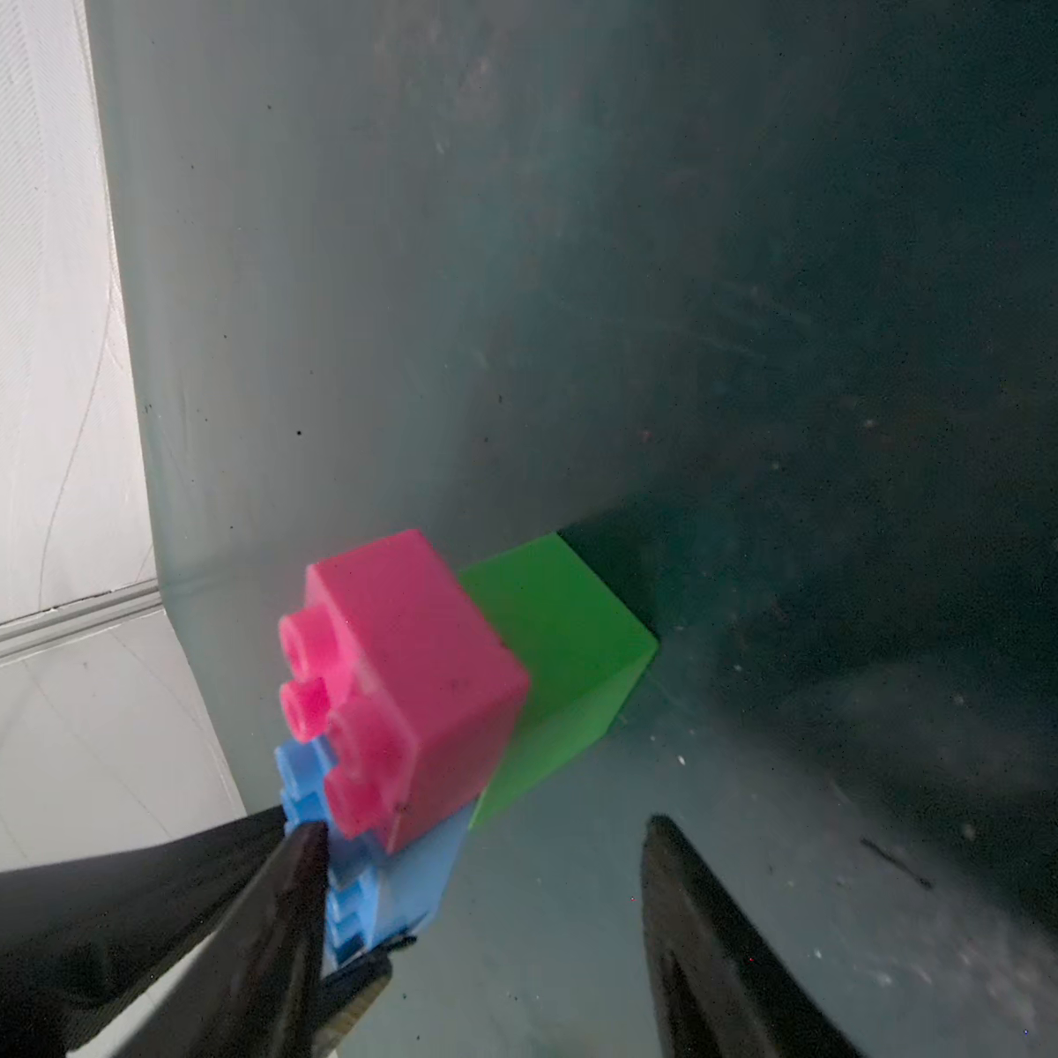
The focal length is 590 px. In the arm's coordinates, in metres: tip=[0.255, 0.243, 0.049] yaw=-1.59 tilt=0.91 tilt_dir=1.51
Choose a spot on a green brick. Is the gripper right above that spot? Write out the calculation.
Green brick: at (565, 659)
Going straight down, the gripper lands at: (648, 729)
Offset right in the picture ≈ -0.008 m
Offset up in the picture ≈ 0.020 m
Picture right, in the arm's axes = (cos(yaw), sin(yaw)) = (cos(-1.59), sin(-1.59)) = (-0.019, -1.000)
Picture up, in the arm's axes = (-sin(yaw), cos(yaw)) = (1.000, -0.019)
Move = offset right × picture right + offset up × picture up = -0.008 × (-0.019, -1.000) + 0.020 × (1.000, -0.019) = (0.020, 0.008) m
Goal = tip + move = (0.255, 0.243) + (0.020, 0.008) = (0.275, 0.251) m
Distance to move = √(0.020² + 0.008²) = 0.022 m
Lined up (within 0.02 m)? 0.022 ≥ 0.02, so no
